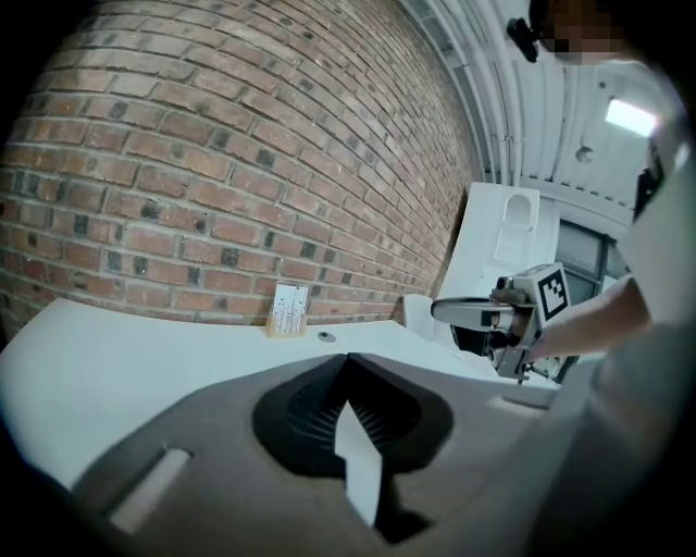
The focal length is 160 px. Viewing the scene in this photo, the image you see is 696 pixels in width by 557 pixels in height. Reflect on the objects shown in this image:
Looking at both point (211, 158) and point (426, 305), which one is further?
point (426, 305)

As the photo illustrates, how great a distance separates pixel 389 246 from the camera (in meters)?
0.692

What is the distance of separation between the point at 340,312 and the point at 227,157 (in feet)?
1.917

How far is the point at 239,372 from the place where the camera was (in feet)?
0.801

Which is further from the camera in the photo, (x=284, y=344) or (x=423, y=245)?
(x=423, y=245)

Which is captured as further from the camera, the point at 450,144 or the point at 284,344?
the point at 450,144

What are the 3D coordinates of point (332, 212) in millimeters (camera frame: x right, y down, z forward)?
(-43, -185, 462)

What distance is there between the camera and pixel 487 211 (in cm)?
97.5

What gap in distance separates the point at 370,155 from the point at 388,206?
205 mm

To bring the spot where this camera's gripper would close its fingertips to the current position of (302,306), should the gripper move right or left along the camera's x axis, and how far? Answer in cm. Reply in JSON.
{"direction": "left", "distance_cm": 13.1}

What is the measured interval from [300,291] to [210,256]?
23.7cm

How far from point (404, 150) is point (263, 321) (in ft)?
2.655

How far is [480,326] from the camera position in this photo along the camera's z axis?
16.1 cm

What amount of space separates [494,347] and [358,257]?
478mm

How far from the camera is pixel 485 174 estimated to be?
1633 millimetres

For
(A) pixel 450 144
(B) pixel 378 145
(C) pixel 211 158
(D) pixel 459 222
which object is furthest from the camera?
(D) pixel 459 222

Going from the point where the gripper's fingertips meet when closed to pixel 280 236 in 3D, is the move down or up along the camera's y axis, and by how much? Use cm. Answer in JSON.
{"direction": "up", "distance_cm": 15.1}

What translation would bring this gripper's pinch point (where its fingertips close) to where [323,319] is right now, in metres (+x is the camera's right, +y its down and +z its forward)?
(-0.092, 0.104, 0.465)

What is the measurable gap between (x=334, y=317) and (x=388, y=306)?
366mm

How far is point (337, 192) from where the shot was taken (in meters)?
0.447

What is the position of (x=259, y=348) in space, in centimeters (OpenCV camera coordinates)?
(-19.7, 16.5, 32.8)

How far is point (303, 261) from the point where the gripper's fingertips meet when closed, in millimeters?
381

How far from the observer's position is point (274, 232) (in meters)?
0.376

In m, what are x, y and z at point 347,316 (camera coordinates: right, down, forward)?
(0.002, 0.164, 0.655)

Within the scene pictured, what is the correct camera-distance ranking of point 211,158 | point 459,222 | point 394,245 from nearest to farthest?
point 211,158 → point 394,245 → point 459,222

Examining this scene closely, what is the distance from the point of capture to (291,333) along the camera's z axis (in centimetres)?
42.4

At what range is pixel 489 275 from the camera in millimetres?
1001
